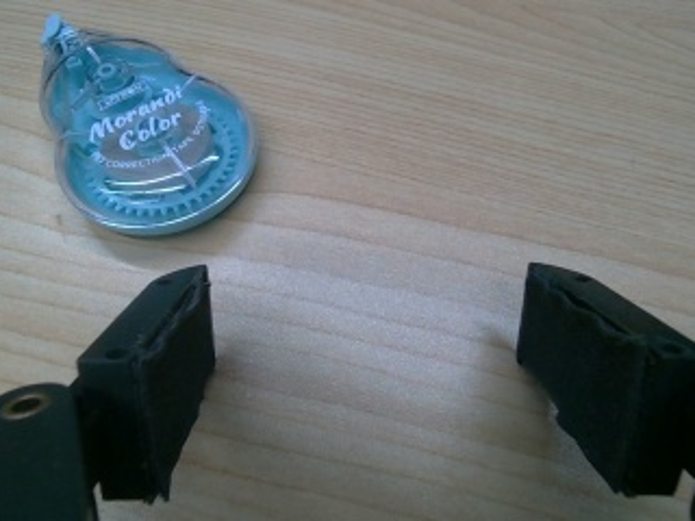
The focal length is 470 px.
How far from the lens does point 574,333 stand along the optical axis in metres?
0.077

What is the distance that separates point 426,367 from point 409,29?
0.124 m

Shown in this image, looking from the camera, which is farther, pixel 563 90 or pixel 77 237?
pixel 563 90

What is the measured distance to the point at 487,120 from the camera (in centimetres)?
14.9

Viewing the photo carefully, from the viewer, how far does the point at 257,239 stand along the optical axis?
124 millimetres

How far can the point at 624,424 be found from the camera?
0.067m

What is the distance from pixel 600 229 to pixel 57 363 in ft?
0.465

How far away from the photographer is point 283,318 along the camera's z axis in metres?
0.114

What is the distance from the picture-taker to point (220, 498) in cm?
9.4

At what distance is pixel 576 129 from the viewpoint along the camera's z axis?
0.489 ft

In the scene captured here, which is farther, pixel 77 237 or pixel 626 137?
pixel 626 137

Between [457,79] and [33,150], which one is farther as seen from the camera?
[457,79]

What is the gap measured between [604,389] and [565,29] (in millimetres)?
151

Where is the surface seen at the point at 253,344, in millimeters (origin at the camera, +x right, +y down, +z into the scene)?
(-22, 20, 110)

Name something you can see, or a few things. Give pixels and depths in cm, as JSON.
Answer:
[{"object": "dispenser", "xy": [150, 140], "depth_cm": 11.9}]

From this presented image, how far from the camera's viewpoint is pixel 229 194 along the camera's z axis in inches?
4.83

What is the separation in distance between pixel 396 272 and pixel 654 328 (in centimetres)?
6.2

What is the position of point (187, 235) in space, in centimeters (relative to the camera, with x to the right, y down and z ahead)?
(-4.3, -0.7, 12.4)
